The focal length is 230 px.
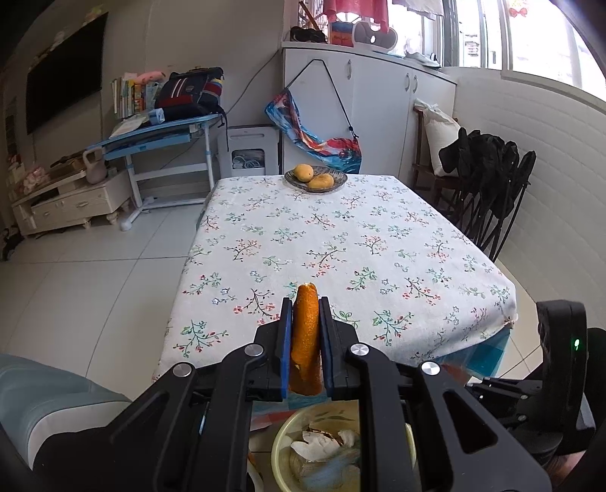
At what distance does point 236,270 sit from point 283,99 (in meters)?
1.12

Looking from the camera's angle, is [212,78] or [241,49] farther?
[241,49]

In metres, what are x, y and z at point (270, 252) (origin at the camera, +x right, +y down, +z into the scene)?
(-0.044, 0.009, 0.327)

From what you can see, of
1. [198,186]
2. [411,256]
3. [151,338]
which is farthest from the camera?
[198,186]

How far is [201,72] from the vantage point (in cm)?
86.4

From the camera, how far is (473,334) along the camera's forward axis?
239 mm

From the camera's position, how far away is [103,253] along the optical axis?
956 mm

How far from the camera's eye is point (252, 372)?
7.0 centimetres

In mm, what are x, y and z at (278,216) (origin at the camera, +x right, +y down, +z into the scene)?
(-40, -52, 412)

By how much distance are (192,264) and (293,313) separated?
9.28 inches

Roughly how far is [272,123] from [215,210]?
1145 millimetres

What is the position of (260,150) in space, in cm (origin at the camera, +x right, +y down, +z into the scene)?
(-23.6, -55.6, 126.0)

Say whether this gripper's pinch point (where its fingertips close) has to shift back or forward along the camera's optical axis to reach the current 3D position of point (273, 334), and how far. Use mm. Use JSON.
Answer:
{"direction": "back", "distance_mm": 41}

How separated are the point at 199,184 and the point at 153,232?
51.3cm

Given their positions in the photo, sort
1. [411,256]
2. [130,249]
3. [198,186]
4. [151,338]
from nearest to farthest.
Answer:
1. [411,256]
2. [151,338]
3. [130,249]
4. [198,186]

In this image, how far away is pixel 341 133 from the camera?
1.24 metres

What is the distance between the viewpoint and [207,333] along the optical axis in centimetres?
20.8

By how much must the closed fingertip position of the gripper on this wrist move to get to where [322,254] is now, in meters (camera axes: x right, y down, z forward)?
(0.030, -0.024, 0.197)

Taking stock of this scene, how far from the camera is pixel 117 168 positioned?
119.2 centimetres

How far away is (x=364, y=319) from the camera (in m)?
0.23

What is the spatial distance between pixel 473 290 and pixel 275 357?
31.0 centimetres

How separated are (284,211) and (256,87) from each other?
4.061ft

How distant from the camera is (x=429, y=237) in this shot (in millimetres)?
371

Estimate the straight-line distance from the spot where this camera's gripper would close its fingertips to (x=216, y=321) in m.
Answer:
0.14

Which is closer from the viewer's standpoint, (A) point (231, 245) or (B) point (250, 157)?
(A) point (231, 245)

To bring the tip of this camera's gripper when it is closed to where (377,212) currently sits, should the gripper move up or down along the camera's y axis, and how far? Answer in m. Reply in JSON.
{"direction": "up", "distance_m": 0.101}

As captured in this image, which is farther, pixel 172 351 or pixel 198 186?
pixel 198 186
